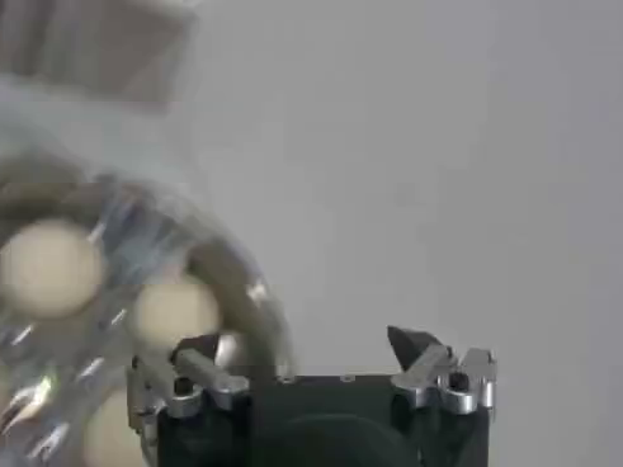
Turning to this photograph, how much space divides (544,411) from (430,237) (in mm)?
215

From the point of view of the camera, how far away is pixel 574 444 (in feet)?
1.407

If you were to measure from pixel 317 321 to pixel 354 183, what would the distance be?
0.200 m

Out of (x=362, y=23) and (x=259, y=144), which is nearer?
(x=362, y=23)

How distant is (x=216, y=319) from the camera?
15.38 inches

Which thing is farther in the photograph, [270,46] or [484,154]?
[270,46]

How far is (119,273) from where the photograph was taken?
0.388 metres

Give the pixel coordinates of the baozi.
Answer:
(50, 267)

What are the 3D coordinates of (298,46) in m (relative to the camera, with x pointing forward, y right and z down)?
(0.625, -0.020, -0.276)

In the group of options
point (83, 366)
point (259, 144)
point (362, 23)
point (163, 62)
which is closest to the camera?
point (83, 366)

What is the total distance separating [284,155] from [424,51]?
0.237m

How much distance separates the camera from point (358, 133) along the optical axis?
564 mm

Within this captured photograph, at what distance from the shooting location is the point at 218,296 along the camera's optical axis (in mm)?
402

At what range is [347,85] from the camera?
575mm

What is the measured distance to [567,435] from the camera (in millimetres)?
431

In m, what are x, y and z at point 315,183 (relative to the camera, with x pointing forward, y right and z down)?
(0.604, 0.004, -0.071)

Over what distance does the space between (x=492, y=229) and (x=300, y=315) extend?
288 mm

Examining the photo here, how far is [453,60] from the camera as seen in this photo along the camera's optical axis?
49.8 centimetres
